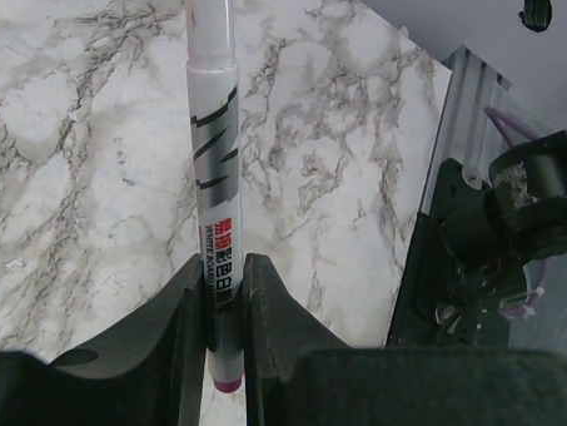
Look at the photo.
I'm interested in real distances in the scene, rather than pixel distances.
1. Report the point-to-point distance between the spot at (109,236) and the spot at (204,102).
27.1 centimeters
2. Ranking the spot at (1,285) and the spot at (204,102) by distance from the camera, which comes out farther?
The spot at (1,285)
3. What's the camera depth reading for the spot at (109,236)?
33.7 centimeters
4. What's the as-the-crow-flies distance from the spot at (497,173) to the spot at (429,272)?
10.8 centimeters
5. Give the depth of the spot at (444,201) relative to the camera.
51.9 centimeters
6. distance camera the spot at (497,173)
42.2 centimeters
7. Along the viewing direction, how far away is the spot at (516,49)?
64.6 centimeters
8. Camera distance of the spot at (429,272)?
46.6 centimeters
